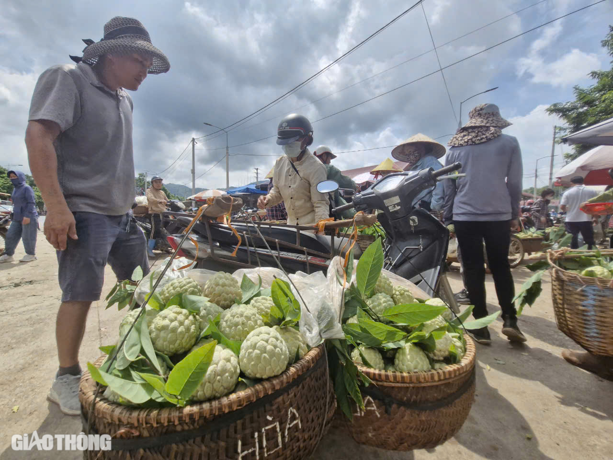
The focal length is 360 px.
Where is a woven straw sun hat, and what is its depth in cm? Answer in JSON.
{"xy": [124, 44], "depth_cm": 149.8}
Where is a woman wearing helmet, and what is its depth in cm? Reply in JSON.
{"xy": [298, 175], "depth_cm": 224.3}
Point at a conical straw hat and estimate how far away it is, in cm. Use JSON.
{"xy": [418, 140], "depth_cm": 272.0}
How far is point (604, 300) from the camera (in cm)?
139.9
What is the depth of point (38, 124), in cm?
133.0
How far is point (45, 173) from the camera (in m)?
1.33
